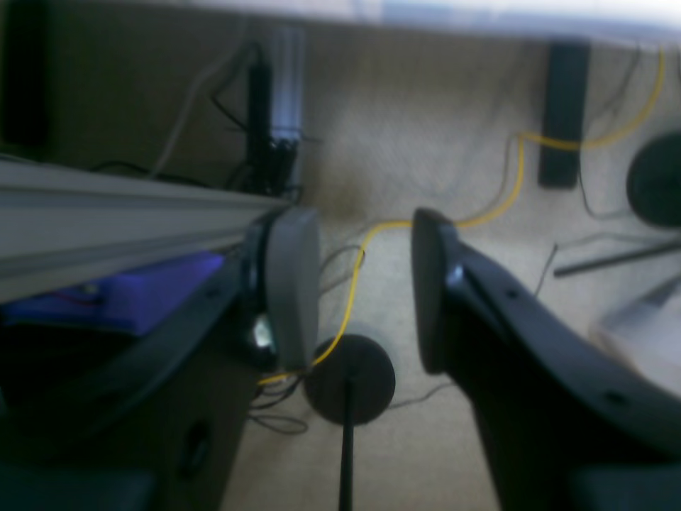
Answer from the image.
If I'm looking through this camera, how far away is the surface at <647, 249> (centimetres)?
88.0 cm
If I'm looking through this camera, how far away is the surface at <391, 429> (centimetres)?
96.0 cm
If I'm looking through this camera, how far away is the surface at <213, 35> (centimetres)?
85.5 cm
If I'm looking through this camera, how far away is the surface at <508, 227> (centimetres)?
88.4 cm
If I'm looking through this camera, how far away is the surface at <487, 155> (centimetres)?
86.4 cm
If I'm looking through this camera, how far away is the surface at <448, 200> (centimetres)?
88.1 cm
